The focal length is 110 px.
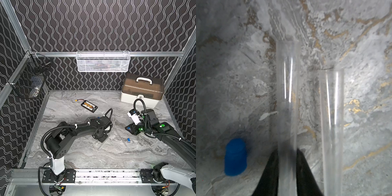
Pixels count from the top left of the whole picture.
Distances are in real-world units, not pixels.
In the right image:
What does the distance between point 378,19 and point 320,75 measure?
4.7cm

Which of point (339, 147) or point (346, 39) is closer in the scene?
point (346, 39)

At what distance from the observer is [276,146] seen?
0.09 metres

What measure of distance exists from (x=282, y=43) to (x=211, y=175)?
0.387 ft

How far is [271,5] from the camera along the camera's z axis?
67 millimetres

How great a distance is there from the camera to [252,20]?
6.8cm

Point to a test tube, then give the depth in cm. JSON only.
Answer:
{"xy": [286, 86], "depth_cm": 7.9}

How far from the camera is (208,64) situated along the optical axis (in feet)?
0.24

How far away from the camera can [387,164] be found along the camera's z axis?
0.10 m

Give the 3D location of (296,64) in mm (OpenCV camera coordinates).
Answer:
(2, -21, 76)

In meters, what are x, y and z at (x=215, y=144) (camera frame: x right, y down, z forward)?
(-0.063, 0.035, 0.090)

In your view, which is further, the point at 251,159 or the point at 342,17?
the point at 251,159

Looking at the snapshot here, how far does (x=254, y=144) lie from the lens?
9.2 centimetres

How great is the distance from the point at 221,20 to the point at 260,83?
43 mm

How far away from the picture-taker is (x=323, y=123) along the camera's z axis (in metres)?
0.09

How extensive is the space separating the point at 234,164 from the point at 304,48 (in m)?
0.09

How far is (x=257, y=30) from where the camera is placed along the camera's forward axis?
7.0 cm
